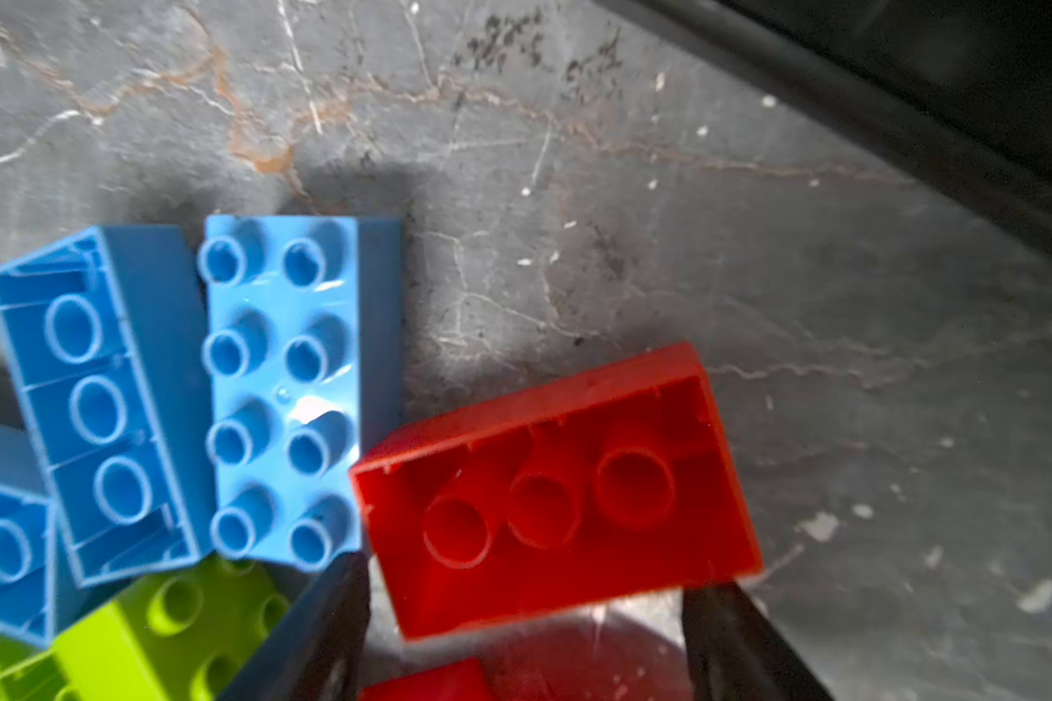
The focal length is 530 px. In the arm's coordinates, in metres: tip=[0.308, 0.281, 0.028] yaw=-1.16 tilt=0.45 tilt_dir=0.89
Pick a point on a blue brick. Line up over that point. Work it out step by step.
Blue brick: at (304, 277)
Where the gripper would land: (522, 578)
Gap right in the image ≈ -0.041 m
Gap up in the image ≈ 0.049 m
Image right, in the arm's axes = (cos(yaw), sin(yaw)) = (cos(-1.16), sin(-1.16)) = (0.399, -0.917)
Image up, in the arm's axes = (-sin(yaw), cos(yaw)) = (0.917, 0.399)
Move = gap right · image right + gap up · image up = -0.041 · (0.399, -0.917) + 0.049 · (0.917, 0.399) = (0.029, 0.057) m
Goal = tip + move = (0.308, 0.281) + (0.029, 0.057) = (0.337, 0.338) m
Length of the move = √(0.029² + 0.057²) = 0.064 m
Lined up before the move (within 0.02 m)? 0.064 ≥ 0.02, so no
